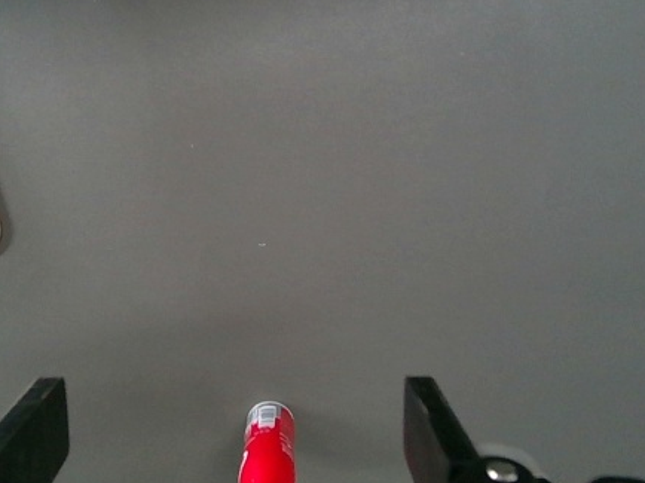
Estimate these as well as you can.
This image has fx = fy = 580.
Work out how far the bottle near (266, 474) is from the camera's viewpoint. Tell me briefly. -> About 0.506 metres.
lateral delta fingertips to the bottle near (266, 474)
Tell me briefly. -> 0.009 metres to the right, approximately.
How much higher or lower than the tool line is the bottle near (266, 474), as seen by the wrist camera? Tell me briefly. -> Looks like 0.242 metres down.
